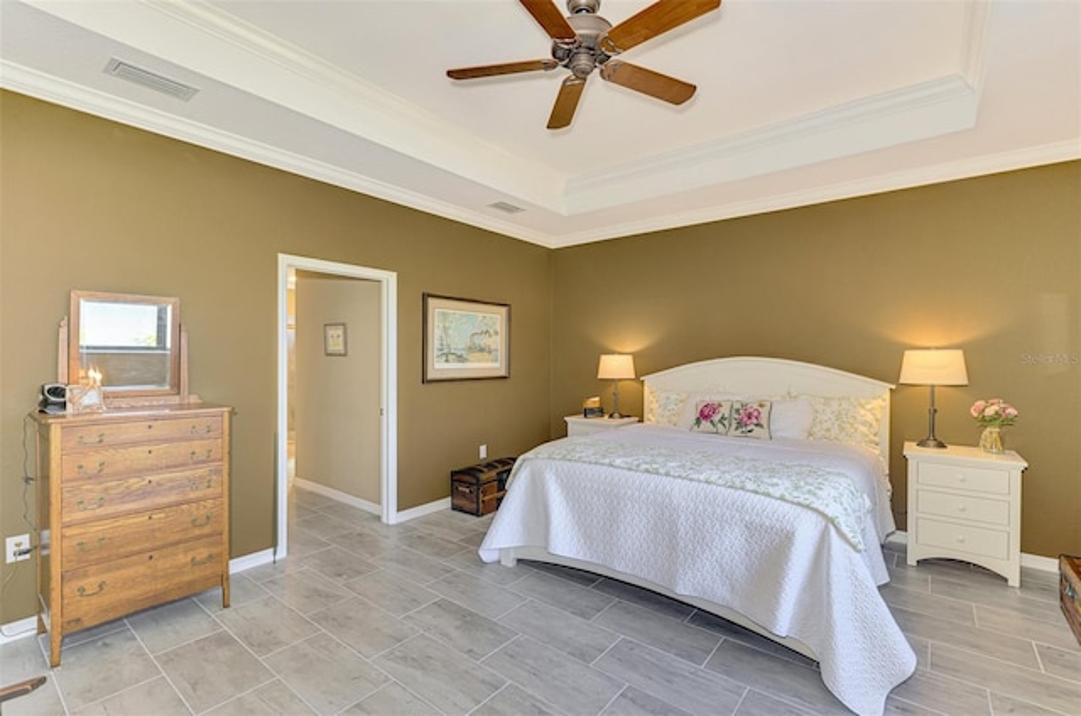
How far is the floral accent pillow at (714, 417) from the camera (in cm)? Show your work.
Opposite edges: (693, 418), (730, 417)
Real size ~ 29.4 cm
Apparent size = sqrt((730 - 693)**2 + (418 - 417)**2) = 37 px
Focal length ~ 500 px
Depth = focal length * real size / apparent size = 500 * 29.4 / 37 = 397.3 cm
